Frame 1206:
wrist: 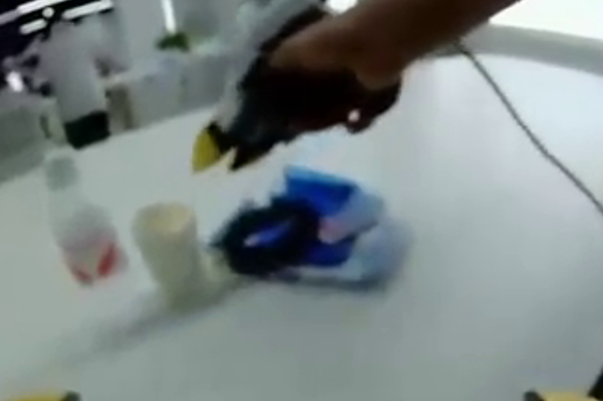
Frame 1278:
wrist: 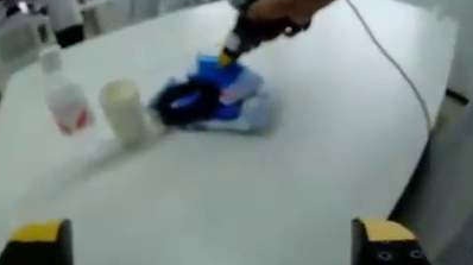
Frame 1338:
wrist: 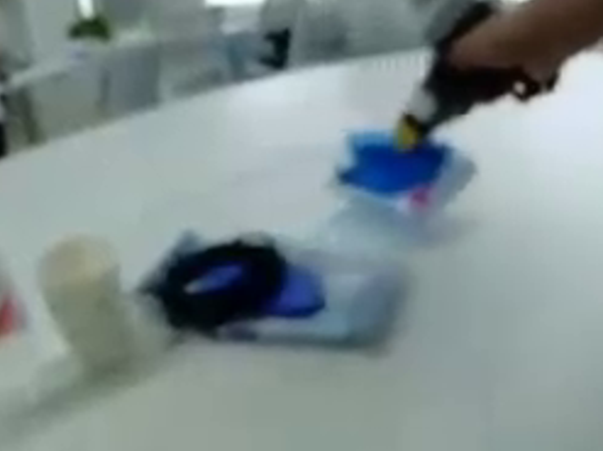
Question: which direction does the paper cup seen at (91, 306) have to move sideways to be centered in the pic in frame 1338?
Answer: Right

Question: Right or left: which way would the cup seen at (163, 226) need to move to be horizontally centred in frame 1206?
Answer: Right

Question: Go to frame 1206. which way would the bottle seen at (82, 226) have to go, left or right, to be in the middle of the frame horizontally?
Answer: Right

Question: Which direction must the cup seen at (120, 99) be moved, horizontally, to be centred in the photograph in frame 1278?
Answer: Right

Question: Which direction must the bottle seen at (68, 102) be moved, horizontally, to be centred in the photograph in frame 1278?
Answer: Right

